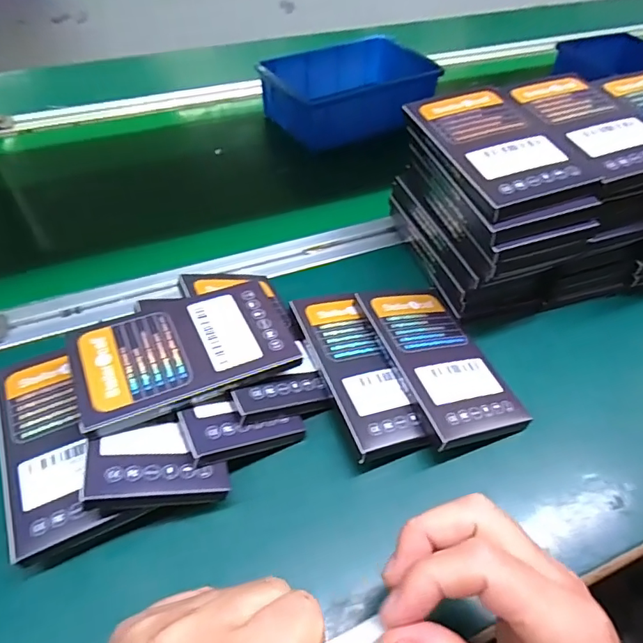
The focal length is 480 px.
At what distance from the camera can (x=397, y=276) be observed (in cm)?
42.5

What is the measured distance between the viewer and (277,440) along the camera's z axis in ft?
1.02

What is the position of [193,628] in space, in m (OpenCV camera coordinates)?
(-0.045, 0.107, 0.168)

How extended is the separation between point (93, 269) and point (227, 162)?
273mm

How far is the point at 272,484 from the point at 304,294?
0.15 metres

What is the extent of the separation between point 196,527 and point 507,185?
0.938ft

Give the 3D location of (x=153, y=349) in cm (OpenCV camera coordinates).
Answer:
(-10.5, 1.8, 30.1)

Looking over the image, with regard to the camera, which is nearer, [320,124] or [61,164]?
[320,124]

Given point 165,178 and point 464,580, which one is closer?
point 464,580

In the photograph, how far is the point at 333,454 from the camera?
1.072ft

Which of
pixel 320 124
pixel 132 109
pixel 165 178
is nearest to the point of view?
pixel 320 124

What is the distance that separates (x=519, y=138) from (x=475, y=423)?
0.648 ft

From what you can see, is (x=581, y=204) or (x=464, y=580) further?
(x=581, y=204)

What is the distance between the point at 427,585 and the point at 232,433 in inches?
5.90

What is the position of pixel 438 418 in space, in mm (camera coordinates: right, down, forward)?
(73, 61, 303)

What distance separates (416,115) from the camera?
36.0cm

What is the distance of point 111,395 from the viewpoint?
276mm

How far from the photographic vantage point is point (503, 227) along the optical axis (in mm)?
300

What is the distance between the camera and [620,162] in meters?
0.32

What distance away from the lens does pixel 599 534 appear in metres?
0.29

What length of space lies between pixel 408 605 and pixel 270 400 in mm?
153

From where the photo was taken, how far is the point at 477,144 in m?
0.33

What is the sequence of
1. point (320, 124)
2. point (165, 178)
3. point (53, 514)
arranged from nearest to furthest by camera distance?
point (53, 514)
point (320, 124)
point (165, 178)
